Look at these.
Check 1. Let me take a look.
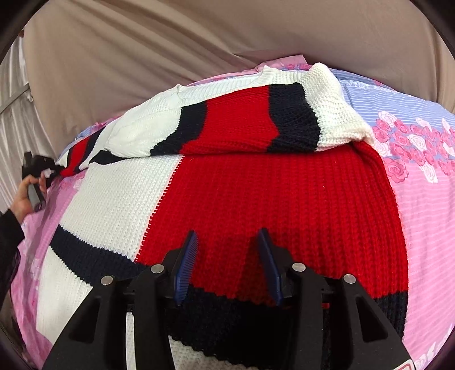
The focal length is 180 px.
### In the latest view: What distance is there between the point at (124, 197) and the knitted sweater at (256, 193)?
Taking depth into account, the point at (124, 197) and the knitted sweater at (256, 193) are 15.9 centimetres apart.

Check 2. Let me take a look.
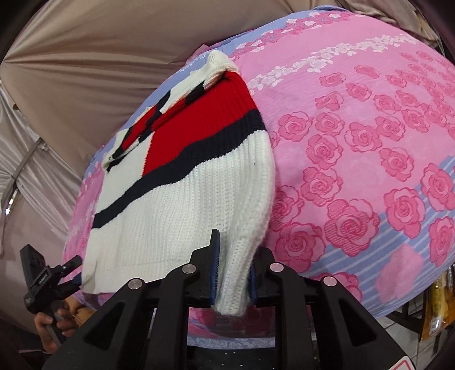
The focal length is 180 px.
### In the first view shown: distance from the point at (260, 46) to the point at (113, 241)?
The Euclidean distance from the point at (260, 46) to the point at (113, 241) measures 46.6 centimetres.

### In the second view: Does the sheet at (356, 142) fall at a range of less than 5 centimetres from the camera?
No

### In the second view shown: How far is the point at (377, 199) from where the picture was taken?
The camera is separated from the point at (377, 199) by 8.5 centimetres.

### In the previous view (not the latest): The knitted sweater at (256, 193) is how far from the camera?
The distance between the camera and the knitted sweater at (256, 193) comes out to 14.4 centimetres.

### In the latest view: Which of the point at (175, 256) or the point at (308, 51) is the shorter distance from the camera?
Of the point at (175, 256) and the point at (308, 51), the one in front from the camera's view is the point at (175, 256).

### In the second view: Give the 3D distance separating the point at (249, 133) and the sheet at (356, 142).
The segment joining the point at (249, 133) and the sheet at (356, 142) has a length of 9.6 centimetres.

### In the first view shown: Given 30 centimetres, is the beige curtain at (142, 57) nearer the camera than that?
No

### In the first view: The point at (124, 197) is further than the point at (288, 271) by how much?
With the point at (288, 271) set to zero depth, the point at (124, 197) sits at 11.7 centimetres.

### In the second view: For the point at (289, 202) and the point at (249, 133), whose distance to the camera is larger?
Between the point at (289, 202) and the point at (249, 133), the greater distance from the camera belongs to the point at (249, 133).

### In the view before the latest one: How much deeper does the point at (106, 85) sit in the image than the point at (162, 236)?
The point at (106, 85) is farther from the camera than the point at (162, 236) by 27.8 centimetres.

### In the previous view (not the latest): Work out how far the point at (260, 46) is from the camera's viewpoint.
From where the picture was taken, the point at (260, 46) is about 30.4 centimetres away.

